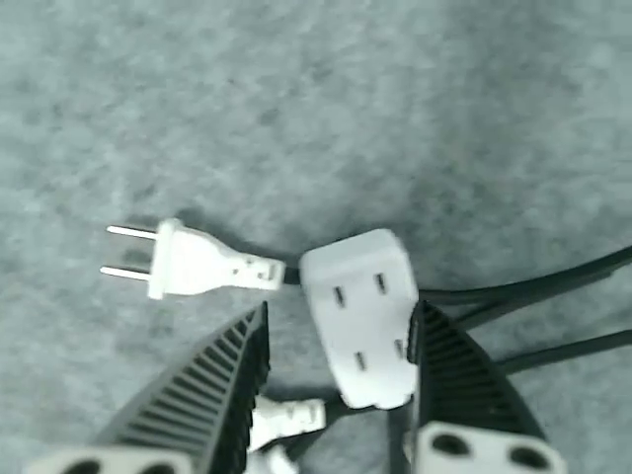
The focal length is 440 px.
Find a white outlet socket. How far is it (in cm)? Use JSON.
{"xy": [361, 316], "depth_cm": 13.6}
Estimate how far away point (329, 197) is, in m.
0.146
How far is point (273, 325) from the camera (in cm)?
15.1
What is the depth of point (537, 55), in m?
0.145
